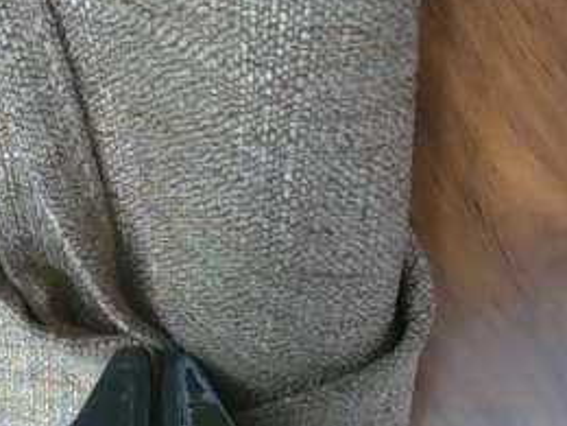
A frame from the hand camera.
Input: Say the depth of pixel (413,44).
(A) 47 millimeters
(B) 213 millimeters
(C) 100 millimeters
(D) 450 millimeters
Output: C
Input: Say the depth of pixel (424,413).
(A) 30 millimeters
(B) 294 millimeters
(C) 137 millimeters
(D) 64 millimeters
Output: C
Input: Say the depth of pixel (179,119).
(A) 241 millimeters
(B) 112 millimeters
Output: B
Input: Say the depth of pixel (478,95).
(A) 50 millimeters
(B) 104 millimeters
(C) 24 millimeters
Output: B
Input: Say the depth of pixel (369,416).
(A) 126 millimeters
(B) 247 millimeters
Output: A
Input: Say the depth of pixel (465,57).
(A) 148 millimeters
(B) 102 millimeters
Output: B
Input: Tell me how far into the scene pixel (511,204) sits, measured from the camera.
(A) 54 millimeters
(B) 464 millimeters
(C) 226 millimeters
(D) 111 millimeters
Output: D
